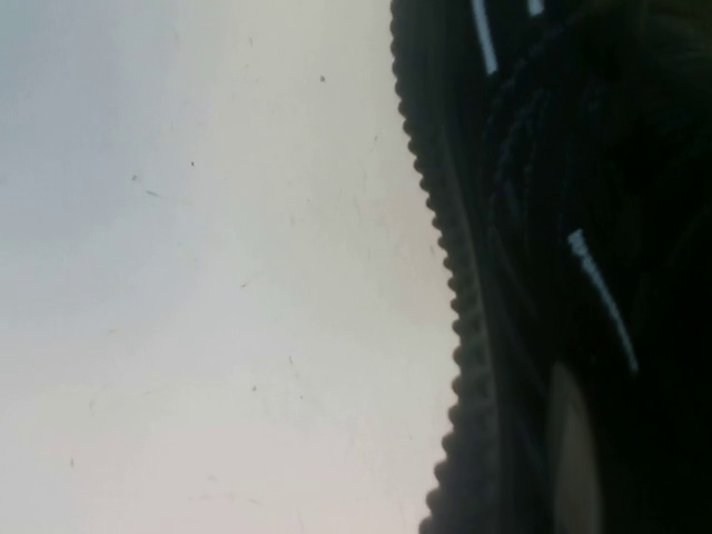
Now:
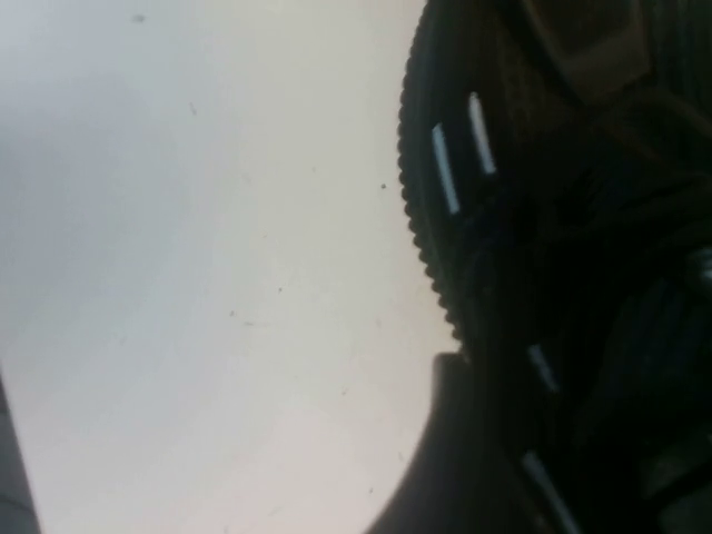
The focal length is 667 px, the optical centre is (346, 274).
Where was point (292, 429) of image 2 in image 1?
[183, 309]
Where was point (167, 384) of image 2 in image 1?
[51, 235]
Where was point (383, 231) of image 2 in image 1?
[320, 123]
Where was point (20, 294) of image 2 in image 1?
out of view
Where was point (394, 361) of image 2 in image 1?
[305, 260]
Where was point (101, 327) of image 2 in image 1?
out of view
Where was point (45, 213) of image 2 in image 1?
out of view
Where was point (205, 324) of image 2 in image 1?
[105, 179]
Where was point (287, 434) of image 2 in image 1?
[178, 313]
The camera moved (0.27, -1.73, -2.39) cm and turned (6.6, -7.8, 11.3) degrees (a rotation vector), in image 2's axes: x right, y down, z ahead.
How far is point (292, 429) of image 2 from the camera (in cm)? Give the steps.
Same point in image 1: (183, 309)
Lens distortion: small
Without the rotation = (183, 309) rotated by (-6.6, 7.8, -11.3) degrees = (292, 407)
Shift in y = 407 − 429 = -22 px
Pixels from centre = 407 − 274 = 133 px
Depth = (focal length × move down − pixels from centre × move ahead) ÷ shift = (667 × (-1.73) − 133 × (-2.39)) ÷ (-22) = (-1153.91 − (-317.87)) ÷ (-22) = -836.04 ÷ (-22) = 38.0 cm
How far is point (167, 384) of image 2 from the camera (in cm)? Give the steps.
Same point in image 1: (51, 235)
Lens distortion: small
Without the rotation = (51, 235) rotated by (-6.6, 7.8, -11.3) degrees = (158, 359)
Shift in y = 359 − 384 = -25 px
Pixels from centre = 359 − 274 = 85 px
Depth = (focal length × move down − pixels from centre × move ahead) ÷ shift = (667 × (-1.73) − 85 × (-2.39)) ÷ (-25) = (-1153.91 − (-203.15)) ÷ (-25) = -950.76 ÷ (-25) = 38.0 cm
